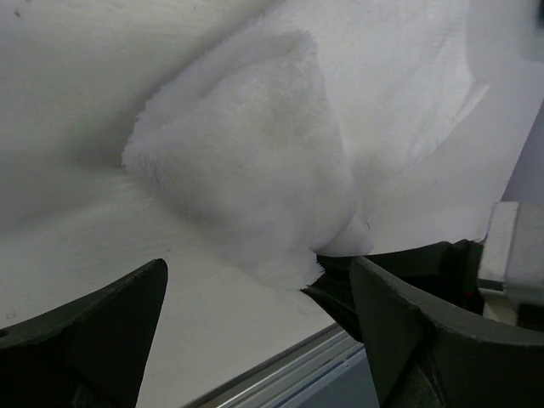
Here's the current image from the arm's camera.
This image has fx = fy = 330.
How far from the camera would you say the spot at pixel (399, 107) is?
The distance from the camera to the spot at pixel (399, 107) is 0.310 metres.
Report the depth value at the spot at pixel (121, 151).
The depth of the spot at pixel (121, 151) is 0.173 metres.
I'd like the distance from the camera to the spot at pixel (390, 106).
Seen from the camera, the spot at pixel (390, 106) lies at a depth of 0.301 metres.
Compute the depth of the spot at pixel (138, 347) in camera coordinates.
Measured from the camera, the spot at pixel (138, 347) is 0.114 metres away.
How much farther than the spot at pixel (53, 304) is the spot at pixel (206, 255) from the camera?
Relative to the spot at pixel (53, 304), the spot at pixel (206, 255) is further back by 0.054 metres.
The spot at pixel (138, 347) to the spot at pixel (53, 304), how far?
The distance separating the spot at pixel (138, 347) and the spot at pixel (53, 304) is roughly 0.103 metres.
Is the spot at pixel (115, 351) nearer than 0.08 metres to the camera or not? Return a boolean.
False
Straight-line distance, the spot at pixel (115, 351) to the spot at pixel (399, 107)?
The vector from the spot at pixel (115, 351) to the spot at pixel (399, 107) has a length of 0.301 metres.
